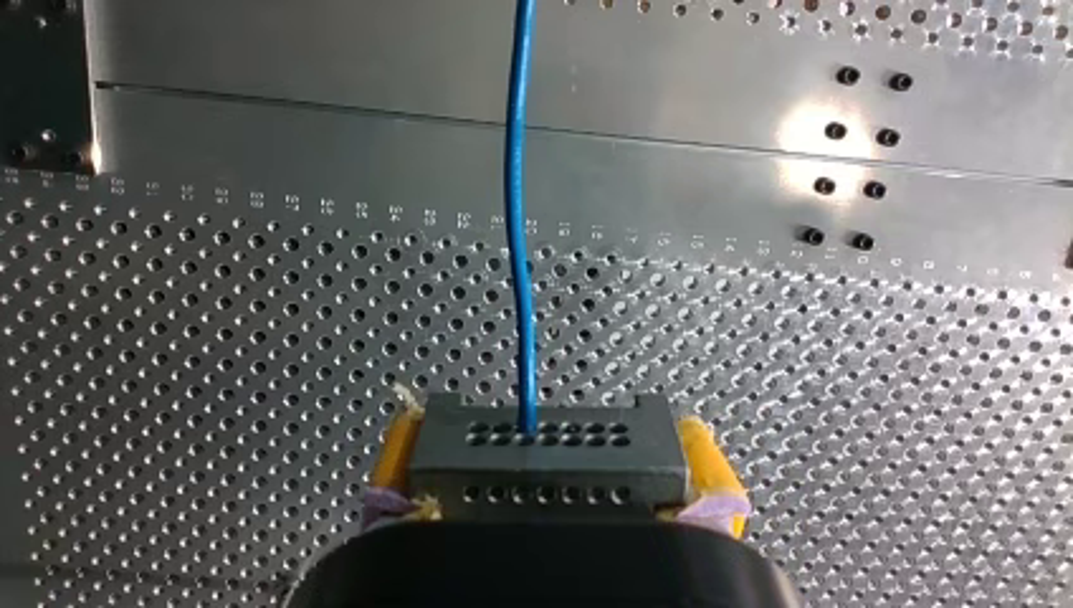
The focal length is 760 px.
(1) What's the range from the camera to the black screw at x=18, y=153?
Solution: 16.9 in
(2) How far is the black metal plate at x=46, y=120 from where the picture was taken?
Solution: 16.7 in
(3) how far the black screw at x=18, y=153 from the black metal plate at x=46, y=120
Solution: 1.0 in
